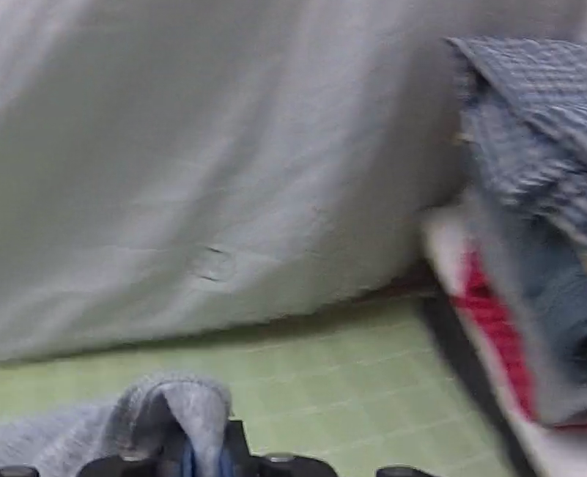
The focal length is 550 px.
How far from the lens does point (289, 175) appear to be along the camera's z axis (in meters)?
0.456

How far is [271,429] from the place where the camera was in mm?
378

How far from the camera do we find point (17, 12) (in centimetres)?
34.9

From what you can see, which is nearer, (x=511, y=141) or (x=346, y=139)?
(x=511, y=141)

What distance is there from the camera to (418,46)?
421mm

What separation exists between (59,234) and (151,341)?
0.126 meters

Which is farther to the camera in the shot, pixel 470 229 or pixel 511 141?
pixel 470 229

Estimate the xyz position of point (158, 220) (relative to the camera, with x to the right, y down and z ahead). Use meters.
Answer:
(-0.115, -0.017, 0.460)

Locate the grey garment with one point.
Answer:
(178, 412)

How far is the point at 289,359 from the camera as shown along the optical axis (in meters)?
0.453

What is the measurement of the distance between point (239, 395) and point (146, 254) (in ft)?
0.492

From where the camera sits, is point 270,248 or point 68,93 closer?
point 68,93

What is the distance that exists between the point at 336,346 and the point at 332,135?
18.1cm

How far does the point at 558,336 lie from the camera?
30.4cm

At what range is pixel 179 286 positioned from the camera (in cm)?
47.8

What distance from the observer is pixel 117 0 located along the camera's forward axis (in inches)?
14.54

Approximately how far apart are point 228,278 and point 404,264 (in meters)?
0.191

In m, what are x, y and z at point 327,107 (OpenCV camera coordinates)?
(0.030, -0.107, 0.438)
